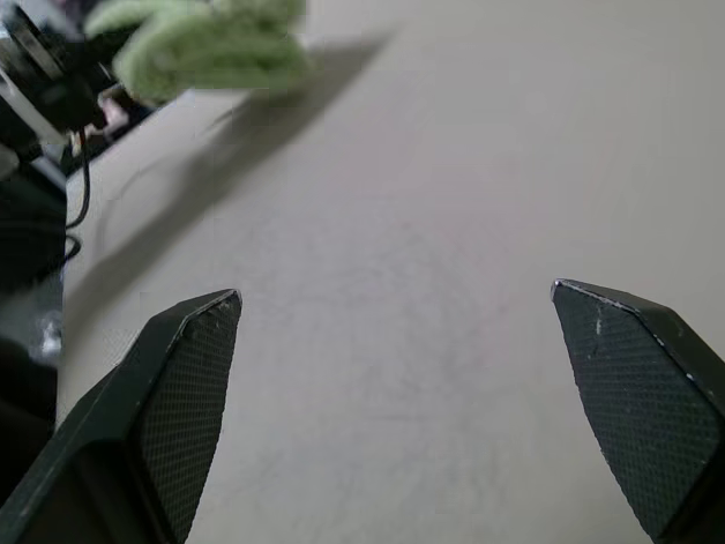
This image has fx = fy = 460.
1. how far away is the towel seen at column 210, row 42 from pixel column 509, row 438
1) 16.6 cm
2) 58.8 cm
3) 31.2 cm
3
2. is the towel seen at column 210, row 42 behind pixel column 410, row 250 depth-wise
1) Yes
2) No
1
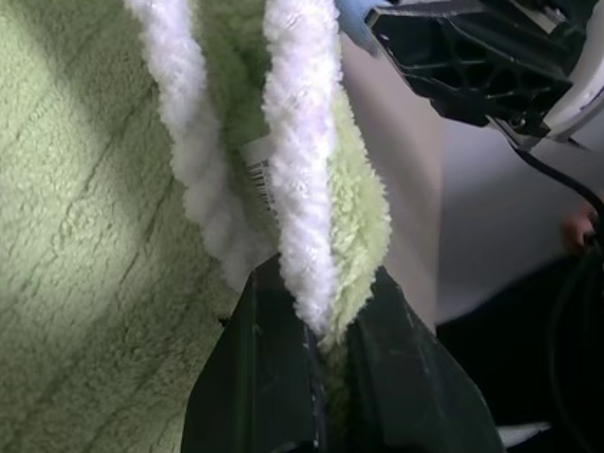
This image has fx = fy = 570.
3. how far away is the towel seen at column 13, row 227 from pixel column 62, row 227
0.7 cm
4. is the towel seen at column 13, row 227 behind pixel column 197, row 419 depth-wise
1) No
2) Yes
2
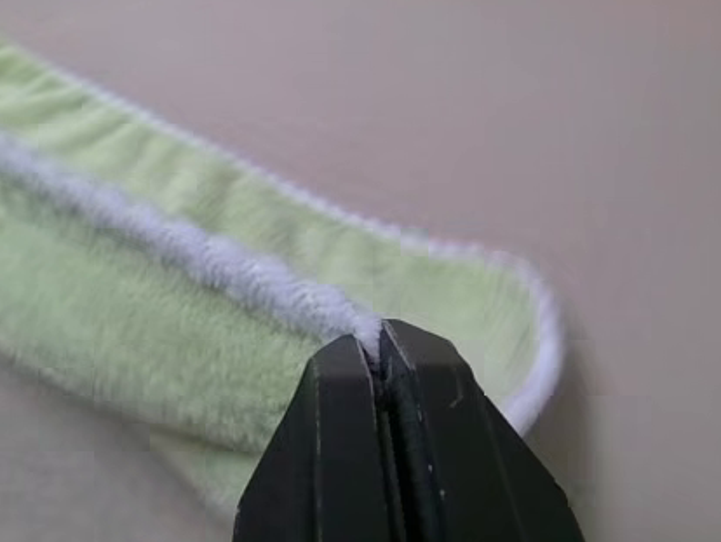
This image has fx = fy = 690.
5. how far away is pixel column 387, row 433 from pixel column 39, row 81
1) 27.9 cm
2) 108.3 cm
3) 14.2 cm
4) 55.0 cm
1
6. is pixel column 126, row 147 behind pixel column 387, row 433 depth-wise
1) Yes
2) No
1
